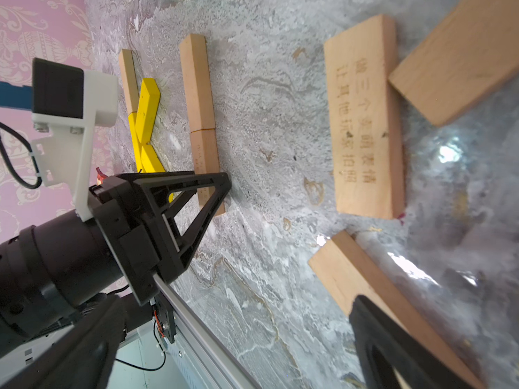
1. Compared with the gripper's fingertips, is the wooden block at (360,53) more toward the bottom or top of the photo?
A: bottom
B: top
B
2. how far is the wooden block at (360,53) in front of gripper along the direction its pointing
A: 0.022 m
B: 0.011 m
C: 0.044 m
C
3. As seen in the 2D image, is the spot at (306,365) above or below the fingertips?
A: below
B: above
A
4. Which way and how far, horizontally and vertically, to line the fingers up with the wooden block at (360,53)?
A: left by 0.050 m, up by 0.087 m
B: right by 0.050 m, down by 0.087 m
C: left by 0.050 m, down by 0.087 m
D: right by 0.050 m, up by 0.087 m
D
